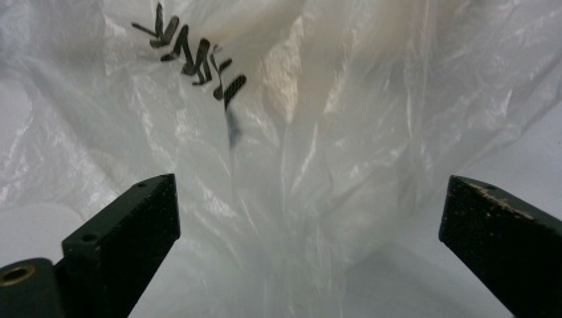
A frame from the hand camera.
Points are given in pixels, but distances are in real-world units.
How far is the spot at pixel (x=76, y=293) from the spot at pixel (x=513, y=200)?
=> 10.3 cm.
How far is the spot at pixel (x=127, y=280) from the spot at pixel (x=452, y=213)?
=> 9.2 cm.
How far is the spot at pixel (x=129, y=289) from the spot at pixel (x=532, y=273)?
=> 9.3 cm.
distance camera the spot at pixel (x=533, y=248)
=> 6.3 cm.
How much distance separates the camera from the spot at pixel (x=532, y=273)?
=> 6.4 cm.
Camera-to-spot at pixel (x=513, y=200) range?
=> 7.2 cm.
